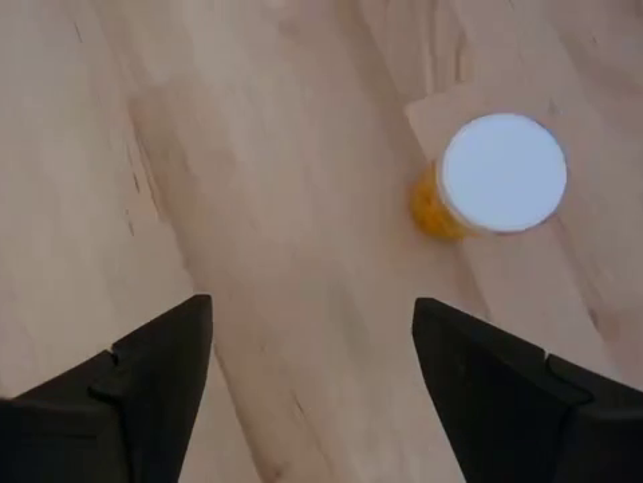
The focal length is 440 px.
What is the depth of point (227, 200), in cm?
23.9
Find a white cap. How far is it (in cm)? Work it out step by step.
Pixel: (503, 172)
Endpoints: (440, 173), (565, 173)
Size in pixels = 565 - 440 = 125 px
Real size ≈ 4.8 cm
Distance = focal length × real size / size in pixels = 440 × 4.8 / 125 = 16.9 cm
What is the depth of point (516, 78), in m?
0.239
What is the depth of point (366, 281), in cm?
23.1
